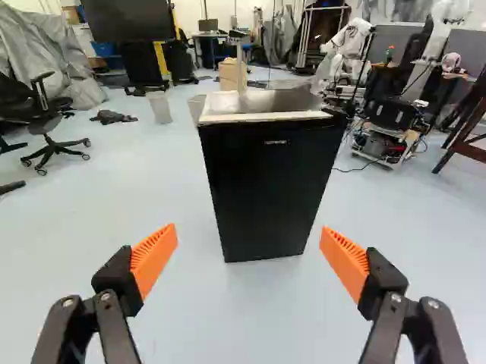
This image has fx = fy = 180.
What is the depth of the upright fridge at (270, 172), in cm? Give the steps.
Real size ≈ 45.6 cm
Edges: (208, 179), (332, 166)
Size in pixels = sqrt((332 - 208)^2 + (179 - 166)^2) = 125 px
Distance = focal length * real size / size in pixels = 180 * 45.6 / 125 = 65.7 cm
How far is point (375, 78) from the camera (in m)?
2.346
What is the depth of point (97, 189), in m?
1.519
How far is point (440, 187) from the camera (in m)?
1.543
